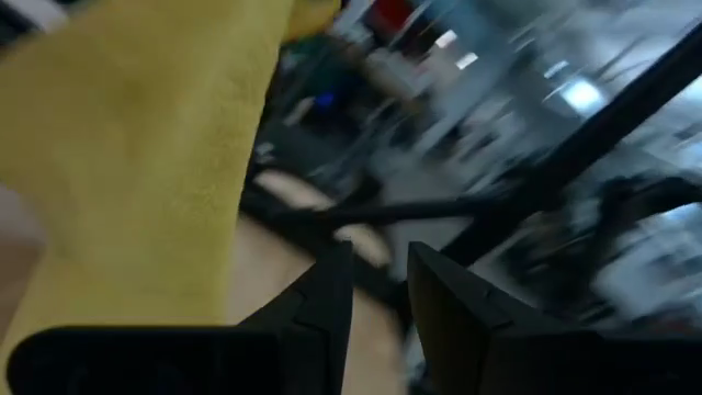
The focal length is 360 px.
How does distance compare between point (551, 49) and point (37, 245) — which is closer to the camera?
point (37, 245)

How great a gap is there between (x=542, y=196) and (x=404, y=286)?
9.38 inches

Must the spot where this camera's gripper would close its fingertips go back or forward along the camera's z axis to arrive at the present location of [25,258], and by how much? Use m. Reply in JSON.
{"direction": "forward", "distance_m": 0.141}

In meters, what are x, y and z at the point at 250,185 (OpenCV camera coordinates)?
(-0.141, -0.021, 0.485)

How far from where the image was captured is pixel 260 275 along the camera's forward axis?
41.1cm

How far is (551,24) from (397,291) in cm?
364.7

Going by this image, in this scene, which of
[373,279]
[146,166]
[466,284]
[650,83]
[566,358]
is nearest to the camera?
[566,358]

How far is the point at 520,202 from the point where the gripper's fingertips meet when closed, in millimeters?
400

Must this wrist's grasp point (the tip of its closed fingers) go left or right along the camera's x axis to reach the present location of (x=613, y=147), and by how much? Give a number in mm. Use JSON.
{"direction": "right", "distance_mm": 304}

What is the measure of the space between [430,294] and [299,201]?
49.7cm

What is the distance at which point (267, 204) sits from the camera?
480mm

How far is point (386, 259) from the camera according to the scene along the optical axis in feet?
2.071

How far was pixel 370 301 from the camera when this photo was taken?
0.529 meters

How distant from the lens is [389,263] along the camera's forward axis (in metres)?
0.624

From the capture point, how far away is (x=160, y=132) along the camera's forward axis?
0.436 feet

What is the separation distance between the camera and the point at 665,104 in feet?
1.346

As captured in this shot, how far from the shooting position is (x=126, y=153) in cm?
13.2

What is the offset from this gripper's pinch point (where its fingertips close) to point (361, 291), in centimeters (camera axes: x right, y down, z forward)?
(0.1, 11.3, 41.2)

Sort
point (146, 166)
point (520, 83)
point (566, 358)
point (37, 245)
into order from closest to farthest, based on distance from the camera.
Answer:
point (566, 358), point (146, 166), point (37, 245), point (520, 83)

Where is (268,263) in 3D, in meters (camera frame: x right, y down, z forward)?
(-0.105, 0.077, 0.435)

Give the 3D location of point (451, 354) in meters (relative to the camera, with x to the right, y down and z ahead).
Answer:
(0.021, 0.033, 0.076)

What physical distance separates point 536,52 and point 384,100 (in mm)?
1648

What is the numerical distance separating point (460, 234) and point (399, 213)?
0.091m

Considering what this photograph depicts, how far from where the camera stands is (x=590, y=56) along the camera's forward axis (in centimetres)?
314.8

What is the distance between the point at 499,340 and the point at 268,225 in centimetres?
44.2

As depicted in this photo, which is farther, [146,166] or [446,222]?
[446,222]

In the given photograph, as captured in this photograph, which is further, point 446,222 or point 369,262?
point 369,262
